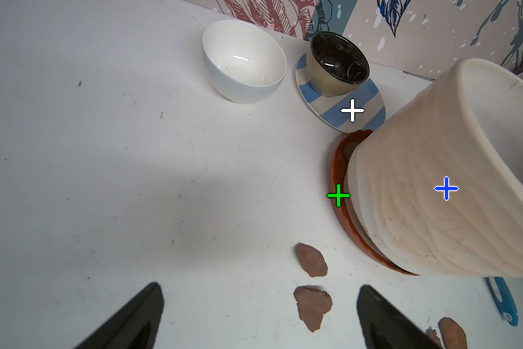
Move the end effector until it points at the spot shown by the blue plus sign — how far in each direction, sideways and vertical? Right by 16.1 cm, then up by 0.0 cm.
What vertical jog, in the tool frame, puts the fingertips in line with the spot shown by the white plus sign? Up by 1.8 cm.
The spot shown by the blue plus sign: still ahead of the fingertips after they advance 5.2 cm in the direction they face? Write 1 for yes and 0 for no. 1
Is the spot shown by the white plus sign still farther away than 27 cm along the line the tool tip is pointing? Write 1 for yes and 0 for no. 1
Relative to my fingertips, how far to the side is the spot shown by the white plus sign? Right by 17.6 cm.
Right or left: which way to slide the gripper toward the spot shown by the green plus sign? Right.
